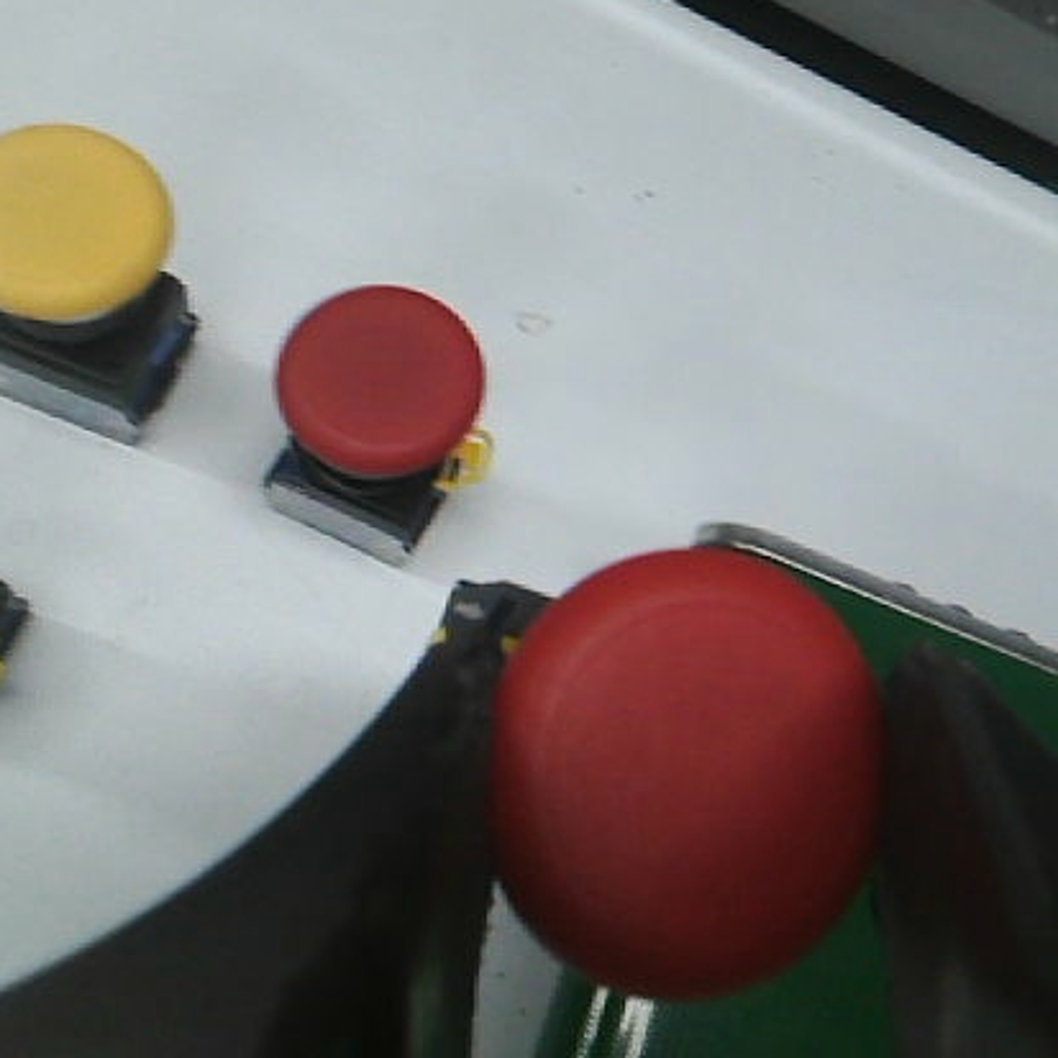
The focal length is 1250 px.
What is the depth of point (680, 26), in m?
0.37
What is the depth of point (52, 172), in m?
0.23
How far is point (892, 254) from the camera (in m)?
0.37
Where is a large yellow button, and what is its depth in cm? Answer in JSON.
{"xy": [55, 211], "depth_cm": 22.5}
